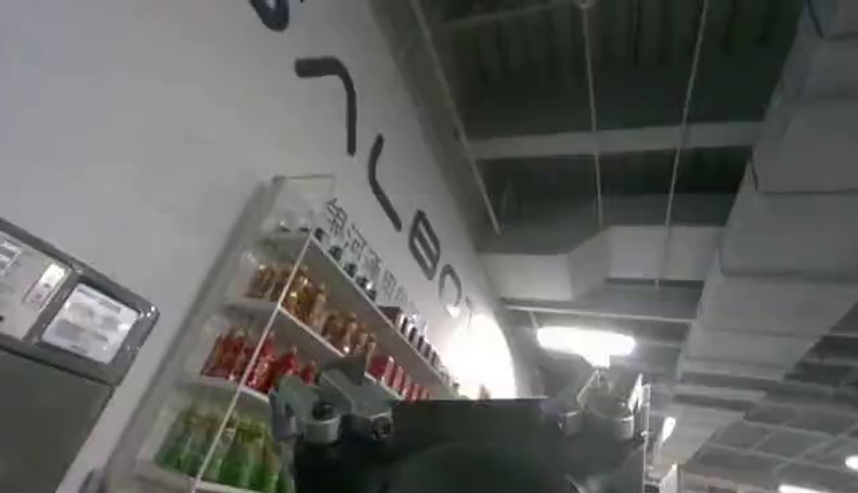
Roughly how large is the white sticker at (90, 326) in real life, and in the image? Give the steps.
True size ≈ 9.5 cm
Opposite edges: (60, 310), (121, 342)
Size in pixels = √((121 - 60)² + (342 - 310)²) = 69 px
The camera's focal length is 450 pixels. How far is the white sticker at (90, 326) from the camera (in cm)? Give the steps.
Distance from the camera = focal length × true size / size in pixels = 450 × 9.5 / 69 = 62.0 cm
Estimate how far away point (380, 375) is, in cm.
266.0
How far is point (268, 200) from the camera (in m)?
2.11
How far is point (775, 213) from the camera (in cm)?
348.1
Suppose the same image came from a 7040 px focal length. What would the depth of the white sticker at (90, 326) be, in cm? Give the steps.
Distance from the camera = focal length × true size / size in pixels = 7040 × 9.5 / 69 = 969.3 cm
